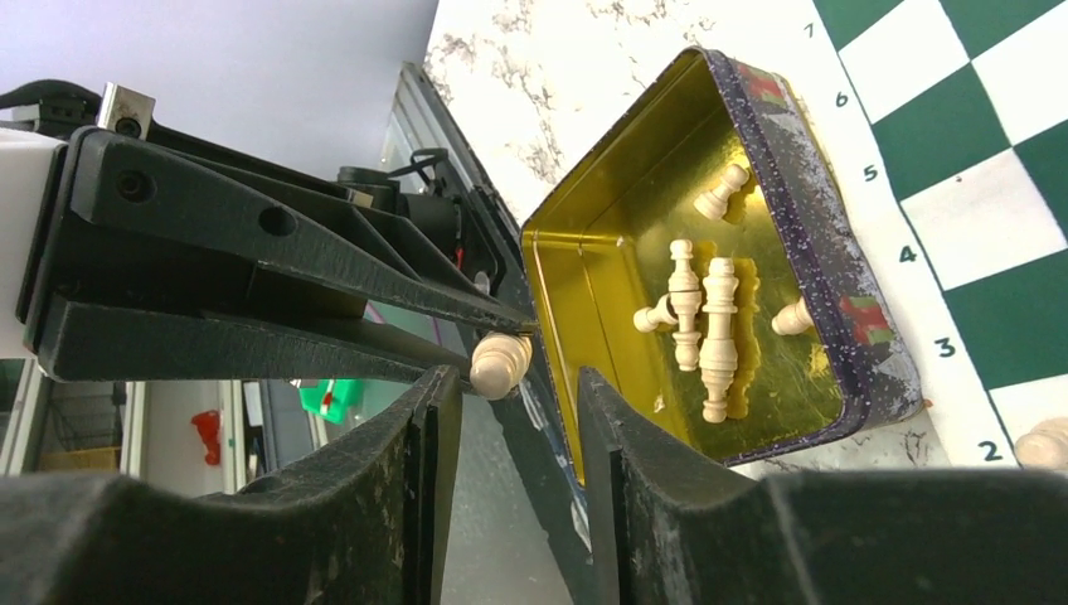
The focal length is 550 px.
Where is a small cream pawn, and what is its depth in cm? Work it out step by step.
Position in the image: (501, 353)
Edges: (496, 399), (505, 334)
Size in the image = sqrt((505 - 496)**2 + (399 - 334)**2) = 66 px
Physical size ~ 1.9 cm
Depth = focal length * physical size / size in the image = 550 * 1.9 / 66 = 15.8 cm
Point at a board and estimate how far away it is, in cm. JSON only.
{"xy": [913, 74], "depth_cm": 20.7}
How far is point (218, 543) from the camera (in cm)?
4.2
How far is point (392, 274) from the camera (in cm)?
16.1
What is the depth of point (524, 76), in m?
0.458
